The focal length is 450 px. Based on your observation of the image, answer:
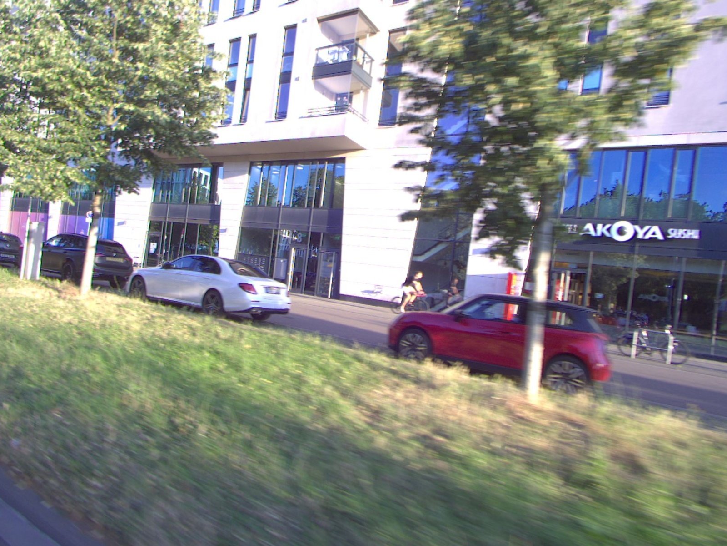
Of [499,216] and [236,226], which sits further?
[236,226]

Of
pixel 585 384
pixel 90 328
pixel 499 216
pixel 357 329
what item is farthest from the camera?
pixel 357 329

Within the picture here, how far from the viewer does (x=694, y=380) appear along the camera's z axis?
34.9 feet

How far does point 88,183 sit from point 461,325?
8687 mm

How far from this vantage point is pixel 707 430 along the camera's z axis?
20.1ft

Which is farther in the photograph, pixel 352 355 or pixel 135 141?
pixel 135 141

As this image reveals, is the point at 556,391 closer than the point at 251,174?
Yes

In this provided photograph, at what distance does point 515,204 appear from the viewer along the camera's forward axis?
6128 millimetres

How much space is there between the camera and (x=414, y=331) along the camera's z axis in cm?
809

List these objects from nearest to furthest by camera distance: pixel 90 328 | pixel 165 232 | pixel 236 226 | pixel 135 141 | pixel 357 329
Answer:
pixel 90 328 < pixel 135 141 < pixel 357 329 < pixel 236 226 < pixel 165 232

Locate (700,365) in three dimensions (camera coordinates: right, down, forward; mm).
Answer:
(9981, 2638, 13391)

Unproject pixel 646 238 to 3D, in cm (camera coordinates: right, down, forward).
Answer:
(993, -117, 1600)

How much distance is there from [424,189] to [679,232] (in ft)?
46.2

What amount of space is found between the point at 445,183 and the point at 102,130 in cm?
830

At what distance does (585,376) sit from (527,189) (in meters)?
3.18

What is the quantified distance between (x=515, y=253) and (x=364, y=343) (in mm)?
5117

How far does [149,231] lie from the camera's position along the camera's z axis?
3066 cm

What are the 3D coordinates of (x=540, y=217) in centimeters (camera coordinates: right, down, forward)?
(209, -63, 538)

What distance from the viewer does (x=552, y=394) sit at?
686 centimetres

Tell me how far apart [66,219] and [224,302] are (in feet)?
111

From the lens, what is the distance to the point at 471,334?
299 inches

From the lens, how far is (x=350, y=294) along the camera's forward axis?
2199 centimetres

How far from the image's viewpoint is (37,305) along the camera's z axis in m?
8.78
